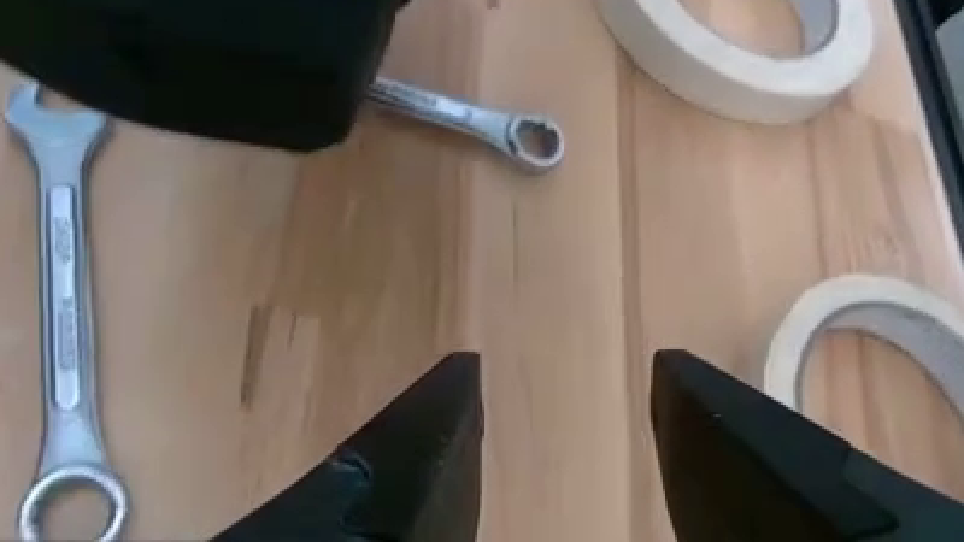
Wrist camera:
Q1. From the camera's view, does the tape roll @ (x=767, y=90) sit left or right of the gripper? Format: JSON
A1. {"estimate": "right"}

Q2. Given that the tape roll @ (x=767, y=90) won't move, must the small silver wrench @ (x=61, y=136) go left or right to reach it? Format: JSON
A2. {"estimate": "right"}

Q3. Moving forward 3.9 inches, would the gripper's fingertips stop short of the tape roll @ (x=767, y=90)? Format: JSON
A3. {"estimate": true}

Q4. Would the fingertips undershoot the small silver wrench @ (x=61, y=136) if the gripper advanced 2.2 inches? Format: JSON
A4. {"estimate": true}

